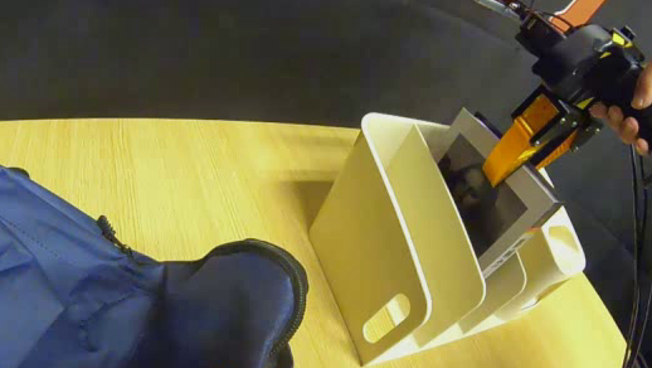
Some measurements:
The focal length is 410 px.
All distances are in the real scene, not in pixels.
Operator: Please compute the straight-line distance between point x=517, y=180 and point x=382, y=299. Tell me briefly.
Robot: Close to 20.3 cm.
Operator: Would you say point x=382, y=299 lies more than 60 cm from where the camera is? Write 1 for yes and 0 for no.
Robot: 0
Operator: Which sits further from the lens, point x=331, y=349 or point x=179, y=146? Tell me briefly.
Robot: Probably point x=179, y=146.
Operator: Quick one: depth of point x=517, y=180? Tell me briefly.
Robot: Maybe 39.7 cm.
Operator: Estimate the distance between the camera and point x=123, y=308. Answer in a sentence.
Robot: Its depth is about 27.0 cm.
